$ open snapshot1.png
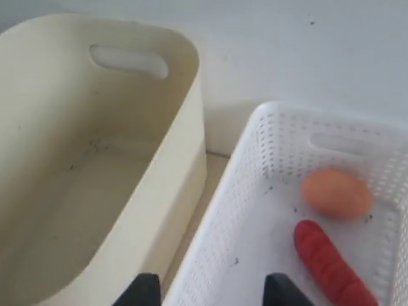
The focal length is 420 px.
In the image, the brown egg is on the right.
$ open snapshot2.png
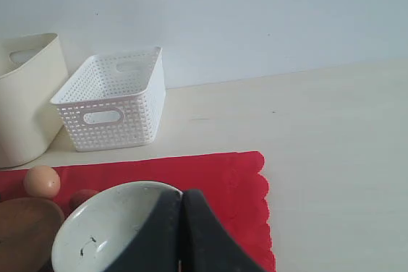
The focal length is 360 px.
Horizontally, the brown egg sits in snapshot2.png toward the left.
